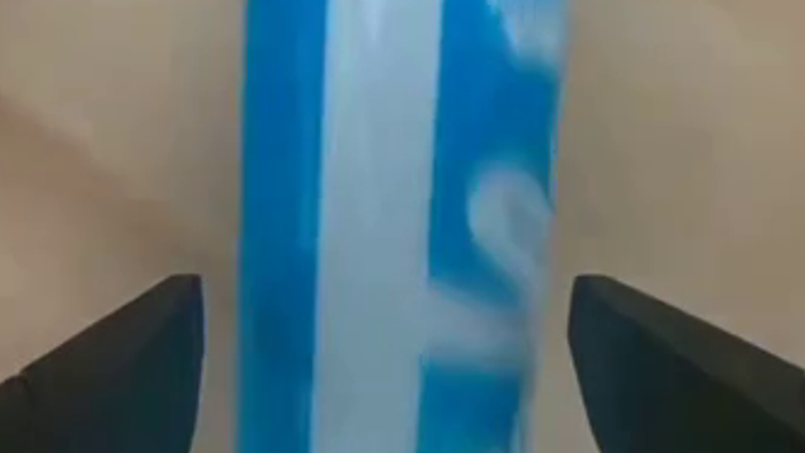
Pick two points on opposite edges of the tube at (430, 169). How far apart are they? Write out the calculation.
Physical span ≈ 4.0 cm
Endpoints: (244, 163), (554, 174)
Span in the image = √((554 - 244)² + (174 - 163)²) = 310 px
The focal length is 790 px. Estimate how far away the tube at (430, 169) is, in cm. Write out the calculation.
Depth = focal length · physical span / span in the image = 790 · 4.0 / 310 = 10.2 cm
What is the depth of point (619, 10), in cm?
13.8
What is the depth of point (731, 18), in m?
0.14
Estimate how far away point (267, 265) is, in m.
0.10
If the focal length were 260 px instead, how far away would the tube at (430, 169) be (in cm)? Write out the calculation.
Depth = focal length · physical span / span in the image = 260 · 4.0 / 310 = 3.4 cm
